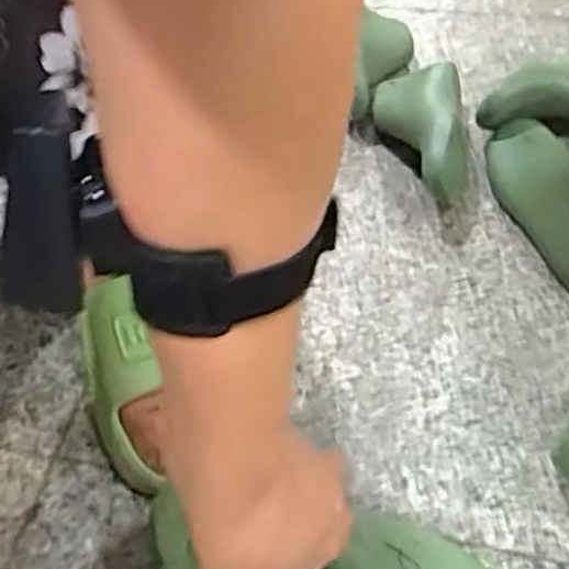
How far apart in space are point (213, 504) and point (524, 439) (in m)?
0.287

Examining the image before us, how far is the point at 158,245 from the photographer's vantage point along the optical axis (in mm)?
240

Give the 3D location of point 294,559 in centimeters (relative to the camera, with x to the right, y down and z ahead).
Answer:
(0.3, 10.6, 35.5)

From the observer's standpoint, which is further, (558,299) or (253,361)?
(558,299)

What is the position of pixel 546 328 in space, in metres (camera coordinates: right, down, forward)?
(0.181, 0.027, 0.603)

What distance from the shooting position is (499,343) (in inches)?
23.52

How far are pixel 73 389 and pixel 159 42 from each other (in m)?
0.423

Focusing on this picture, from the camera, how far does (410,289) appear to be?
627 mm

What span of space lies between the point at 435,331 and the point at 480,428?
0.254 ft

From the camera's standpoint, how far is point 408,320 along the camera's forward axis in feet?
1.999

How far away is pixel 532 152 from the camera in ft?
2.231

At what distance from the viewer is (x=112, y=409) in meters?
0.534

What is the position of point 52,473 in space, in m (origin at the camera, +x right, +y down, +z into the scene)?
(-0.146, 0.115, 0.536)

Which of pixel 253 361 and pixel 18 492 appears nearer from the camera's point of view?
pixel 253 361

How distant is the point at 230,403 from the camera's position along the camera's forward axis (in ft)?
0.941

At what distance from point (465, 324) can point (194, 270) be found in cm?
39.8

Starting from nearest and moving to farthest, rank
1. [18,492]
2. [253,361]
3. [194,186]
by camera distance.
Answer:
[194,186] → [253,361] → [18,492]

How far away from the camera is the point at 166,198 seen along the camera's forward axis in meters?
0.226

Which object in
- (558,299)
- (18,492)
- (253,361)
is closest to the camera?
(253,361)

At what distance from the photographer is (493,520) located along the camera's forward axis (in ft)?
1.701

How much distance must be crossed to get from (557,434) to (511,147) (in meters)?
0.249

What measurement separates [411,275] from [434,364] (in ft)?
0.256
